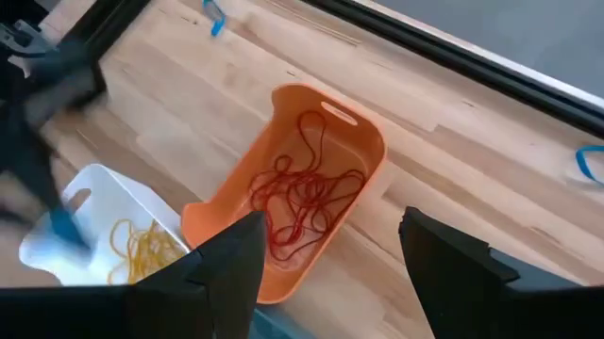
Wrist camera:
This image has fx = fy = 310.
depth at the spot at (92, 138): 18.7 in.
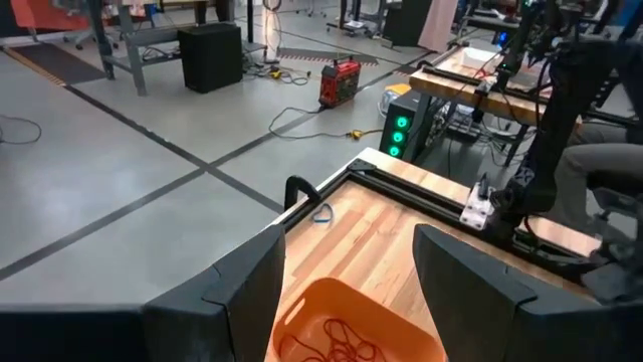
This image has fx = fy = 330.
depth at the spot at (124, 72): 149.4 in.
